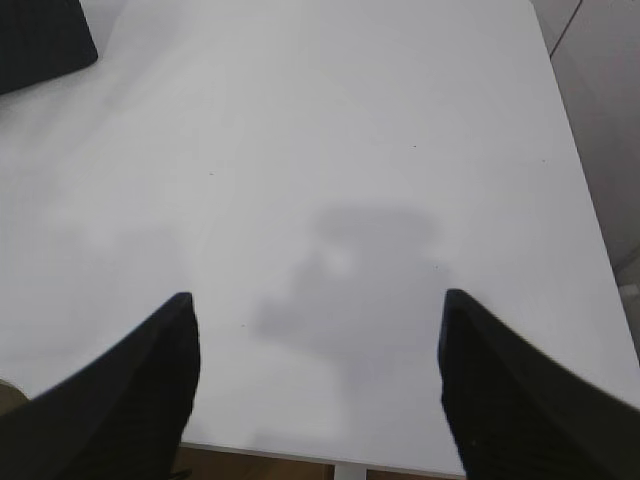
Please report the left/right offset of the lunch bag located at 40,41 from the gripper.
241 millimetres to the left
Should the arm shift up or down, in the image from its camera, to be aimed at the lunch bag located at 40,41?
Up
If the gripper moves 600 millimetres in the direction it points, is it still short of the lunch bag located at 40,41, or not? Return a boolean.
False
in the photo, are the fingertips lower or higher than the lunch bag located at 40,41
Lower
